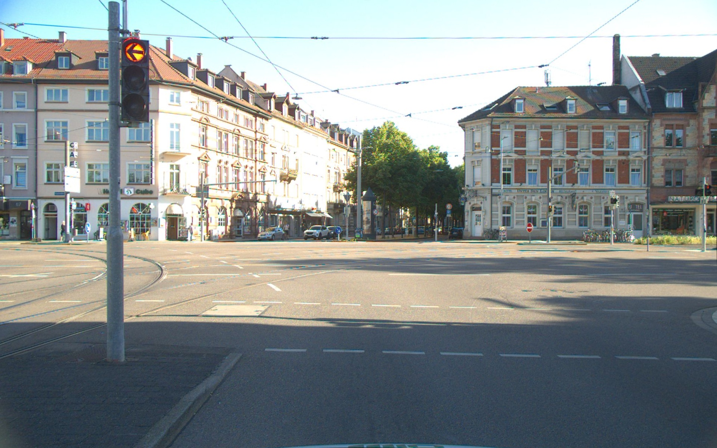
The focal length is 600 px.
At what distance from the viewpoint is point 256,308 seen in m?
9.95

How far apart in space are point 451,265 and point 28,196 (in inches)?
1995

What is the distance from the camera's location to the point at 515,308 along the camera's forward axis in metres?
10.7

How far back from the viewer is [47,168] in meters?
57.2

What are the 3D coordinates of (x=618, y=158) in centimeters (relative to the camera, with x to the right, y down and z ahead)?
(2451, -567, 5802)

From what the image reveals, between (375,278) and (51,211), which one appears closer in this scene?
(375,278)

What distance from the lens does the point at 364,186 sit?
6974 centimetres

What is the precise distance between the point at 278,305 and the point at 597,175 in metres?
53.8

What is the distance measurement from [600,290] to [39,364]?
11513mm

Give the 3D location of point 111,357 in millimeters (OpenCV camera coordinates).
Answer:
(-2625, 1360, 6268)

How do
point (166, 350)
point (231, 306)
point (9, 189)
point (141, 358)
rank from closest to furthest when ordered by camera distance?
point (141, 358) → point (166, 350) → point (231, 306) → point (9, 189)

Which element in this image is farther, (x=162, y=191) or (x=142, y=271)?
(x=162, y=191)

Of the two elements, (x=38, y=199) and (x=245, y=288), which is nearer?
(x=245, y=288)

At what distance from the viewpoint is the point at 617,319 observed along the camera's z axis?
32.0 feet

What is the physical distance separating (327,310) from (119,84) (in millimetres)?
5041

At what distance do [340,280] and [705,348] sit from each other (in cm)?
877

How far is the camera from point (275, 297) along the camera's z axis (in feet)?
37.1

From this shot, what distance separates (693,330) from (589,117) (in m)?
52.4

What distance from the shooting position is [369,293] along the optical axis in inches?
485

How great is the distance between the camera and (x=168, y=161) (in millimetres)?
57286

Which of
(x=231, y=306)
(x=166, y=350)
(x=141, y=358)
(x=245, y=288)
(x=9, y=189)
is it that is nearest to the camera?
(x=141, y=358)

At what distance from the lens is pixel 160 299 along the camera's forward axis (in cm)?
1093

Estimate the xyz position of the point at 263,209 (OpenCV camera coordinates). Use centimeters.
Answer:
(-1264, -129, 7551)
